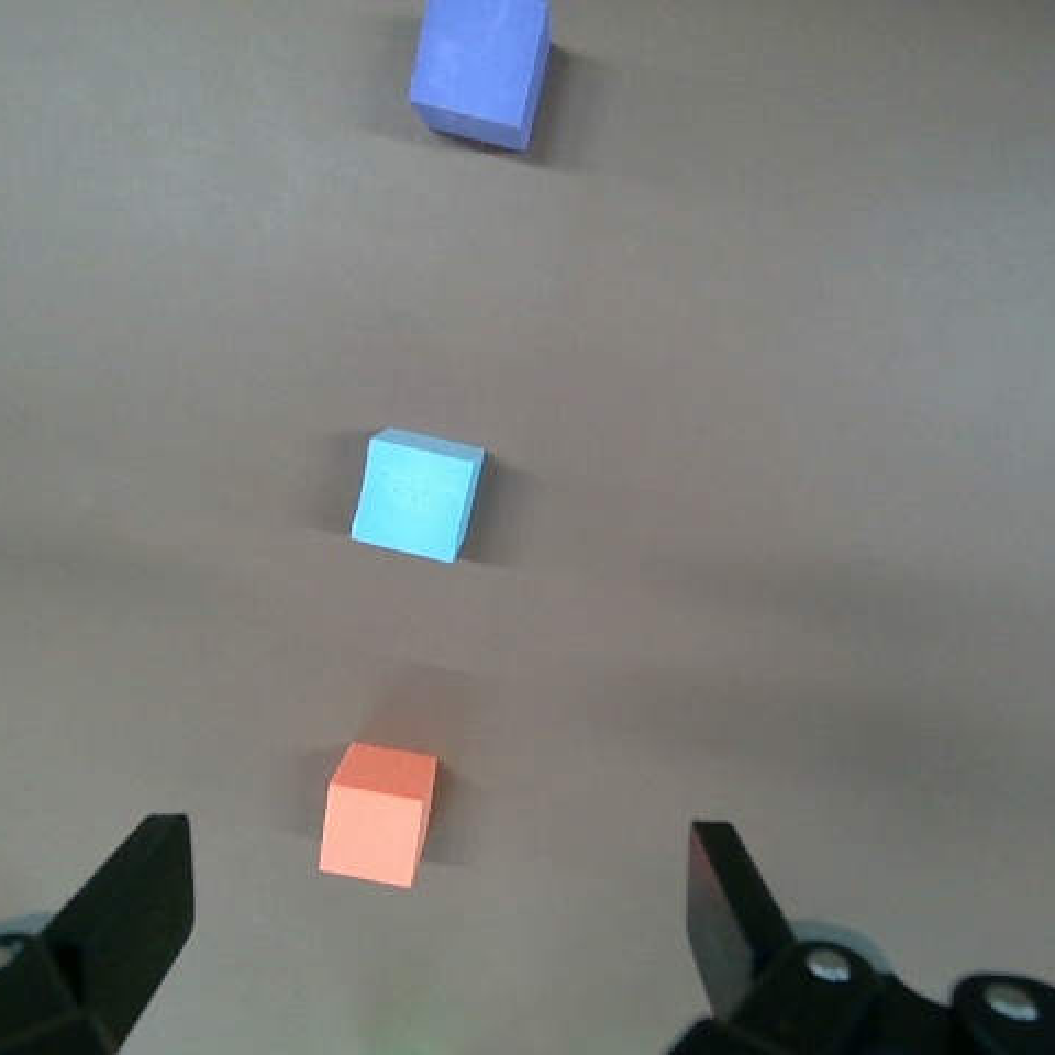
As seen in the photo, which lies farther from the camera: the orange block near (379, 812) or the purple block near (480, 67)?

the orange block

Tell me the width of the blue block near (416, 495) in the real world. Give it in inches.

2.5 in

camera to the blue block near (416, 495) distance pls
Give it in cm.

48.4 cm

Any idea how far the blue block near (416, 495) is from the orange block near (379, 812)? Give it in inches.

8.1 in

